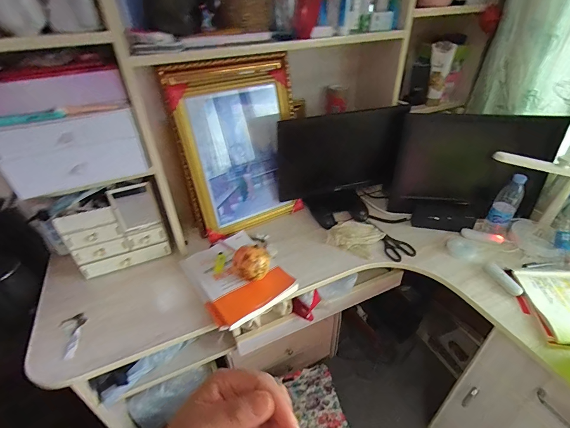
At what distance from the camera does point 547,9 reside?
2.825ft

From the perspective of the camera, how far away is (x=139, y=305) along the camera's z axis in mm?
827

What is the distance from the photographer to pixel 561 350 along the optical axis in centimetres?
69.0

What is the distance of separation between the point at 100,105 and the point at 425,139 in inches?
38.92

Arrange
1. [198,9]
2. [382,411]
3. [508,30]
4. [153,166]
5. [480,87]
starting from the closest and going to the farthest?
[198,9]
[153,166]
[508,30]
[480,87]
[382,411]

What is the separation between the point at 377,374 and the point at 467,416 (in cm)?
49.9

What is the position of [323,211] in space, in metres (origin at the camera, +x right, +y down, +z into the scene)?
(0.148, -0.010, 1.187)

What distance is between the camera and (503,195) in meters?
0.95

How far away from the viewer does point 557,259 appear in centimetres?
89.3

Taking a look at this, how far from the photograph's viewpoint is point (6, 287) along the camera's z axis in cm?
84.8

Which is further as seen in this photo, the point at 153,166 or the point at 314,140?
the point at 314,140

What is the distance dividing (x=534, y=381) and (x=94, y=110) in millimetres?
1200

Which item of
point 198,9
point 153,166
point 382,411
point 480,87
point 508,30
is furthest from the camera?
point 382,411

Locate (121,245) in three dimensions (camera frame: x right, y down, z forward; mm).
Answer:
(-475, 91, 885)

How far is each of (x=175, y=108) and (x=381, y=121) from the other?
0.67 m

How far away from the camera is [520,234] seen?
0.99 metres

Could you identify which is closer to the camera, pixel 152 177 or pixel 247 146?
pixel 152 177

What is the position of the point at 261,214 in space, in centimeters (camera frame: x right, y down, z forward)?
(-8.5, 0.1, 109.7)

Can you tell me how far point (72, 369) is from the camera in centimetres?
67.8

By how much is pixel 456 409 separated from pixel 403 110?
101.7cm

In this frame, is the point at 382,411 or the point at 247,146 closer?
the point at 247,146

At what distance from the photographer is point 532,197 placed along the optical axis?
1.02m

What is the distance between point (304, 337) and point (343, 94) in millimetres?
953
